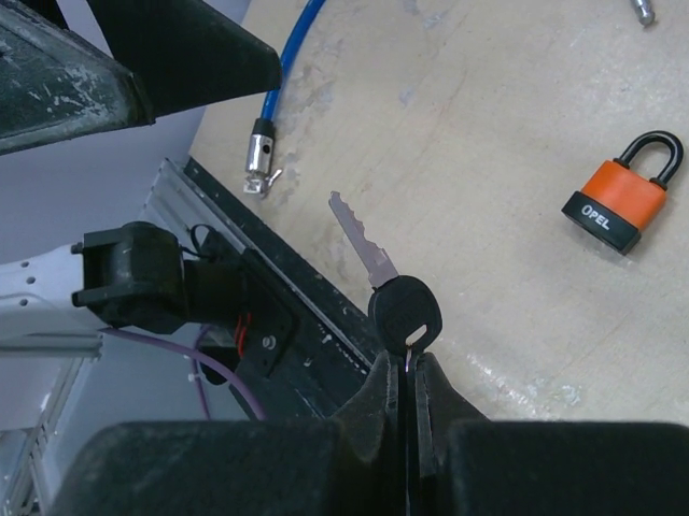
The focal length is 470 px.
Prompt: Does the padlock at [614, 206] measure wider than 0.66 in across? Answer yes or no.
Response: Yes.

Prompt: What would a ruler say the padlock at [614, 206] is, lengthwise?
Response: 2.9 in.

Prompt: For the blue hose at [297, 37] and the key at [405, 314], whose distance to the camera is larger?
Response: The blue hose.

